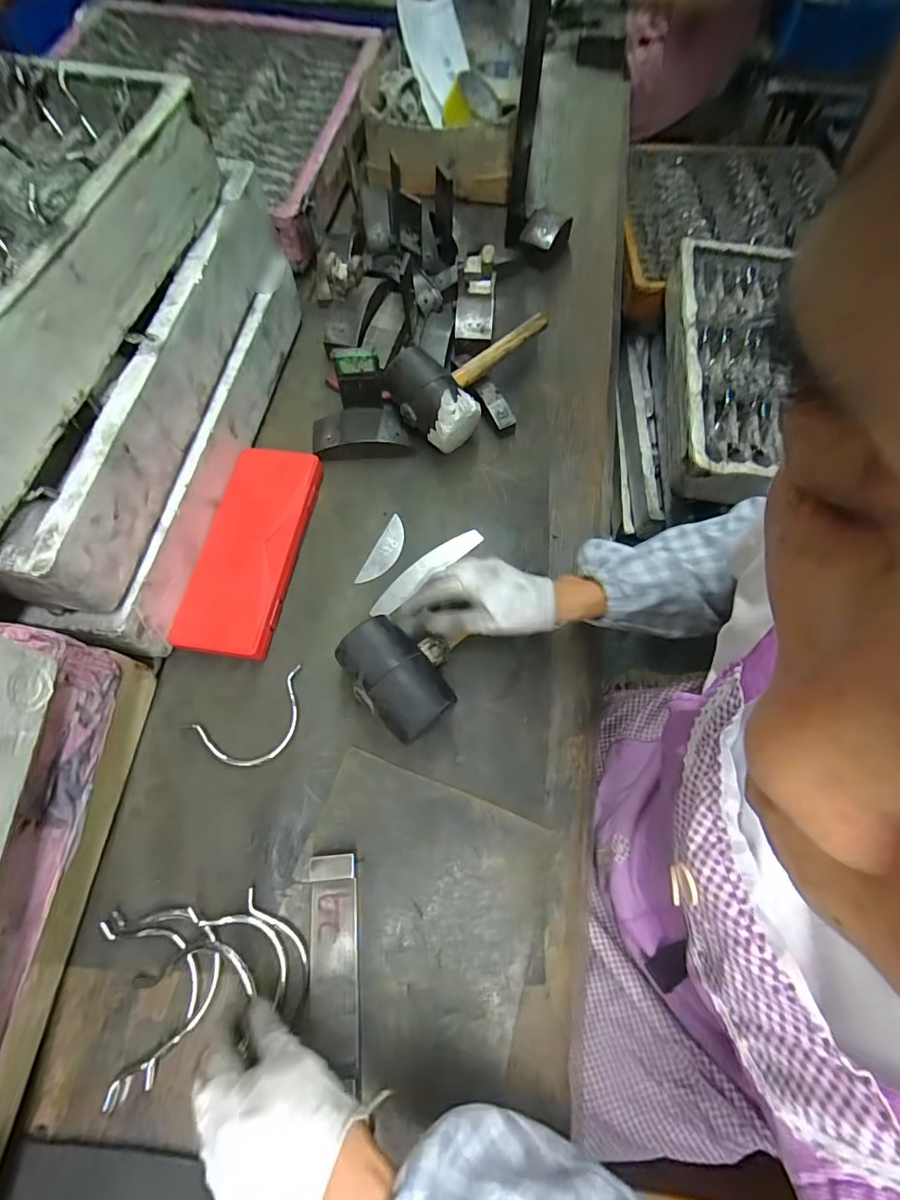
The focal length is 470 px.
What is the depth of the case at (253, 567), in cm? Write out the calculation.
Edges: (282, 450), (215, 654)
True span ≈ 23.9 cm
Apparent span = √((282 - 215)² + (654 - 450)²) = 215 px
Depth = focal length · true span / apparent span = 470 · 23.9 / 215 = 52.2 cm
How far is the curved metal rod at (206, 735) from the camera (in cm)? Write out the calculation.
Edges: (190, 729), (301, 668)
True span ≈ 12.5 cm
Apparent span = √((301 - 190)² + (729 - 668)²) = 127 px
Depth = focal length · true span / apparent span = 470 · 12.5 / 127 = 46.3 cm
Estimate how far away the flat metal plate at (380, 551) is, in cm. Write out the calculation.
Edges: (398, 515), (356, 584)
True span ≈ 9.4 cm
Apparent span = √((398 - 356)² + (584 - 515)²) = 81 px
Depth = focal length · true span / apparent span = 470 · 9.4 / 81 = 54.5 cm
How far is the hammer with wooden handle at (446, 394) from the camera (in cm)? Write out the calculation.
Edges: (541, 314), (444, 454)
True span ≈ 22.0 cm
Apparent span = √((541 - 444)² + (454 - 314)²) = 170 px
Depth = focal length · true span / apparent span = 470 · 22.0 / 170 = 60.8 cm
